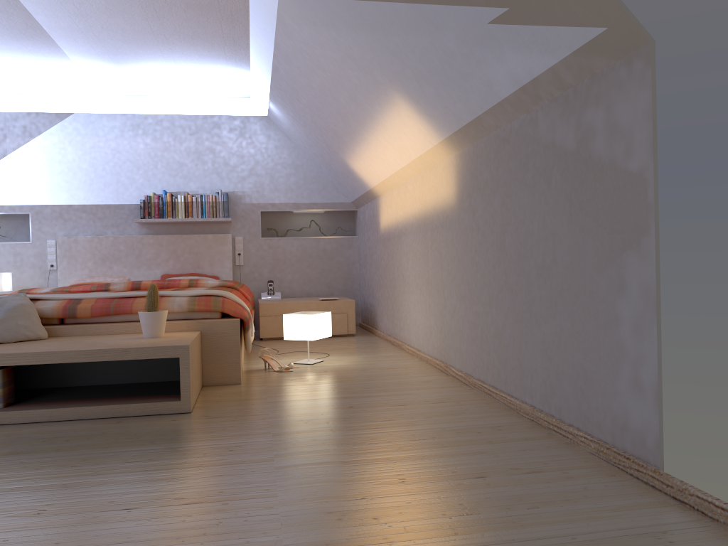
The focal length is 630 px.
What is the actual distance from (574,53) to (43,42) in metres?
4.24

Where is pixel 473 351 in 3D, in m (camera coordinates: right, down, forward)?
(0.56, 0.40, 3.25)

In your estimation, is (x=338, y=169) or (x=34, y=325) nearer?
(x=34, y=325)

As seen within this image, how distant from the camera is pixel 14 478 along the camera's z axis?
1.98m

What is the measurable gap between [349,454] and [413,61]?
183cm

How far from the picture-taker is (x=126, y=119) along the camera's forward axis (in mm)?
6254

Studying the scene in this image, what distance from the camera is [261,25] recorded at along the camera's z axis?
432 cm

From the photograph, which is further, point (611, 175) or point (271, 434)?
point (271, 434)

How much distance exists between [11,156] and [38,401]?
4.09m

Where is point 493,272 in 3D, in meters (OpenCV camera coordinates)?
(0.60, 0.00, 2.95)

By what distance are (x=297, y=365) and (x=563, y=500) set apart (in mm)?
2603

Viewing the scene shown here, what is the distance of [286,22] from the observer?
388 centimetres

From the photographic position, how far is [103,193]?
6.22 m

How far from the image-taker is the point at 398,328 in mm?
4918

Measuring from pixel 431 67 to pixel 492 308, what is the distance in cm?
115

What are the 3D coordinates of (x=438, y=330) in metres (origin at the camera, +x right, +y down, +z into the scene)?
(0.45, 0.35, 3.85)

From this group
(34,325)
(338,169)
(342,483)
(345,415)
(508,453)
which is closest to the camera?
(342,483)

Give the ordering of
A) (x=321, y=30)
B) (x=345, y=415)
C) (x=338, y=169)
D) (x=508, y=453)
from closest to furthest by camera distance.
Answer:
(x=508, y=453), (x=345, y=415), (x=321, y=30), (x=338, y=169)

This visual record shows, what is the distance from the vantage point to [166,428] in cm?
256

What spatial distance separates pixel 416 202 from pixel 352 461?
8.19ft

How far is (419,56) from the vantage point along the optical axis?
288cm

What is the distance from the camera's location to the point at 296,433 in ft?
7.97
